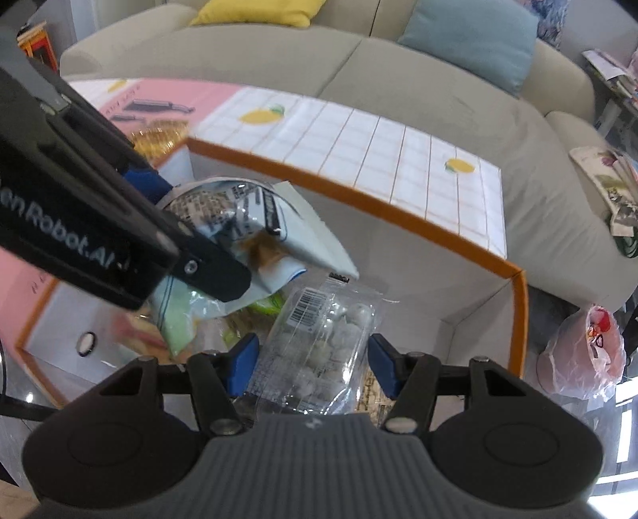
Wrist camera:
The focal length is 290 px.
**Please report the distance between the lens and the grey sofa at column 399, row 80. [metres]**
0.576 metres

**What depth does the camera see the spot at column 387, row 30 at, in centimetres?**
81.6 centimetres

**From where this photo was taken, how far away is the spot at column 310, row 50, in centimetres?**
63.1 centimetres

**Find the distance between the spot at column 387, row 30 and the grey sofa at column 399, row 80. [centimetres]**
50.1 centimetres

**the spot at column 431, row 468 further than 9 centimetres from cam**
no

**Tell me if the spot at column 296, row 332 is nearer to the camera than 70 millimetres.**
no

